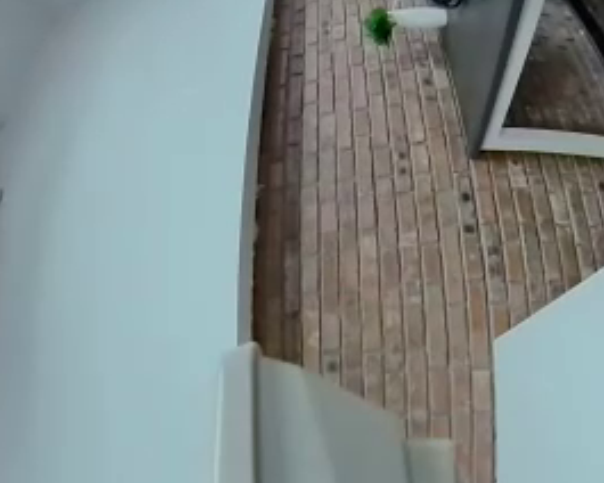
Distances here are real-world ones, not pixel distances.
The distance from pixel (324,108) to pixel (340,244) is 54.5 cm.
Pixel (71,461) appears at a camera distance of 82.5 cm.
For pixel (324,108) versus pixel (584,356), closer to the camera is pixel (584,356).
